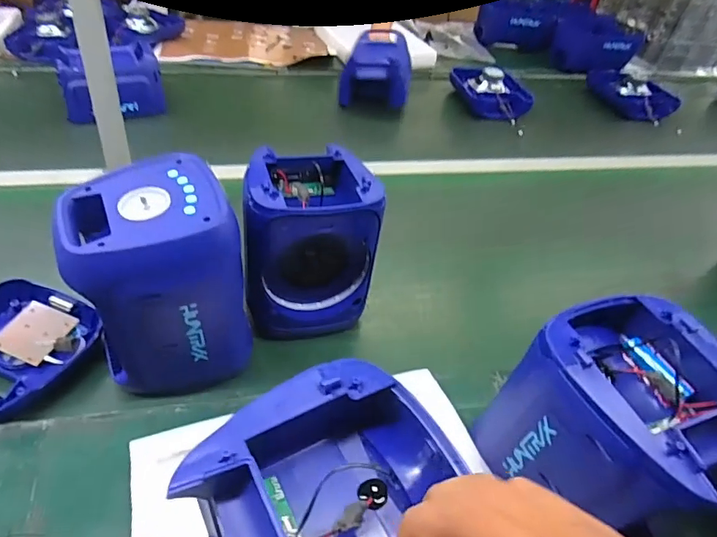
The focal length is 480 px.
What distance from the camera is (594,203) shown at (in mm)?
1373

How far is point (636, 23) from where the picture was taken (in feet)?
6.208

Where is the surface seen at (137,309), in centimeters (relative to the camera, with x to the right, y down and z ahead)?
(-21.9, 4.1, 45.2)

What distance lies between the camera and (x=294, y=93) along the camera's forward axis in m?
1.343

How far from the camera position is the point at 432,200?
1.853m

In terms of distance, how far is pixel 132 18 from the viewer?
1.359 meters

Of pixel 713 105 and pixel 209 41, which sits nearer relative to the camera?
pixel 209 41

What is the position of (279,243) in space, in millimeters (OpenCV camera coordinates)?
(-99, -31, 581)

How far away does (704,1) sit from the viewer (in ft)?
5.800

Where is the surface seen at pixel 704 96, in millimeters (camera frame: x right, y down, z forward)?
(1270, -635, 1894)

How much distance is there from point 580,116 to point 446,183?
0.473 meters

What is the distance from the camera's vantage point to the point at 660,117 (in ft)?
4.877

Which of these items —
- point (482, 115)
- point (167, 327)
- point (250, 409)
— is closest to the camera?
point (250, 409)

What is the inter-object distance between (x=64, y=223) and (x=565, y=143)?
5.347ft

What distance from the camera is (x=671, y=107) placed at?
1.498 metres

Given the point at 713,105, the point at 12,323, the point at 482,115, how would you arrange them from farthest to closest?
the point at 713,105 → the point at 482,115 → the point at 12,323

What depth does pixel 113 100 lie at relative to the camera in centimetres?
80.5

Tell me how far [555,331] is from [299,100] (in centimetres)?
110.0

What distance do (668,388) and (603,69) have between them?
148.7 cm

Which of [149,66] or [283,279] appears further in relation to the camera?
[149,66]

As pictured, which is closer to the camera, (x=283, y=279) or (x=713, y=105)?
(x=283, y=279)

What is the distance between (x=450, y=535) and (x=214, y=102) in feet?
3.997

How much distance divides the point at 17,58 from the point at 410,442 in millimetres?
1479
